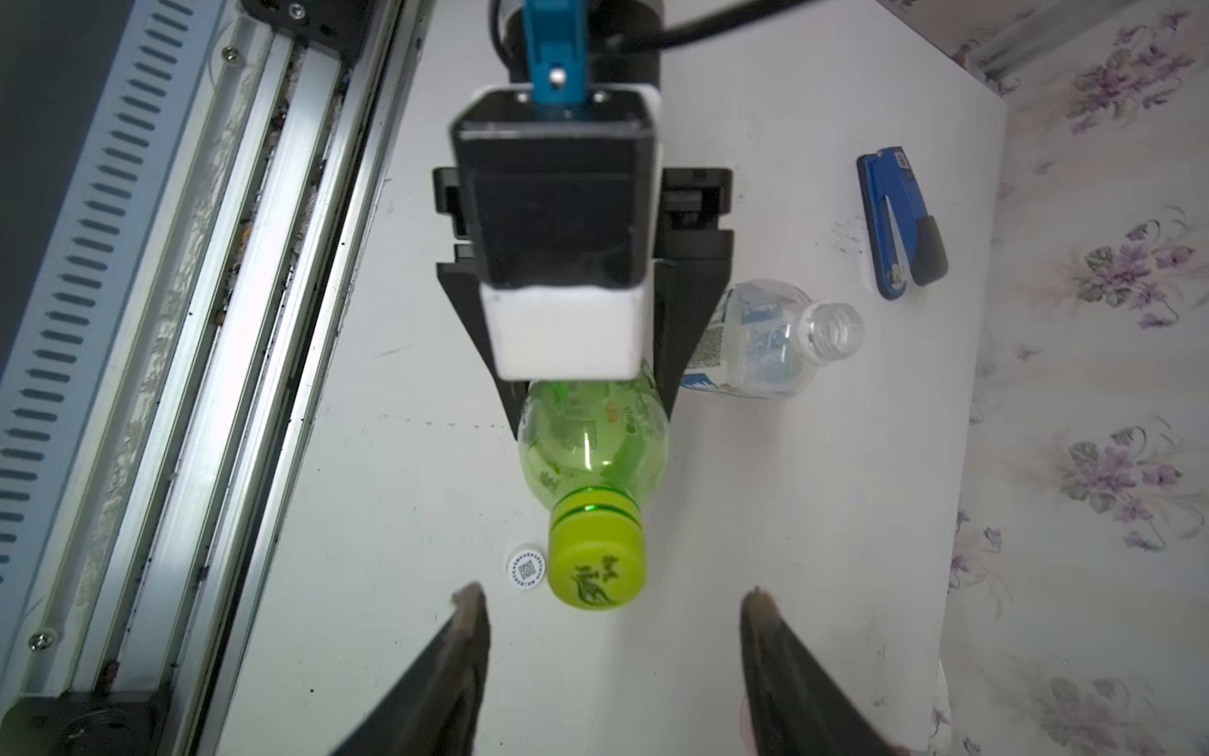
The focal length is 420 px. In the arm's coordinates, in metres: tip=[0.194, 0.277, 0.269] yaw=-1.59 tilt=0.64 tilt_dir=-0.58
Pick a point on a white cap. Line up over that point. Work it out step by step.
White cap: pixel (526, 571)
Going straight down, the gripper lands at: (573, 569)
Offset right in the image ≈ 0.032 m, ignoring height (the point only appears left of the landing spot because of the viewpoint)
Offset up in the image ≈ -0.080 m
Image right, in the arm's axes = (cos(yaw), sin(yaw)) = (cos(-1.59), sin(-1.59)) = (-0.019, -1.000)
Image up, in the arm's axes = (-sin(yaw), cos(yaw)) = (1.000, -0.019)
Move = offset right × image right + offset up × image up = 0.032 × (-0.019, -1.000) + (-0.080) × (1.000, -0.019) = (-0.081, -0.030) m
Goal = tip + move = (0.194, 0.277) + (-0.081, -0.030) = (0.113, 0.247) m
Length of the move = √((-0.081)² + (-0.030)²) = 0.086 m
Lined up already (within 0.02 m)? 0.086 ≥ 0.02, so no
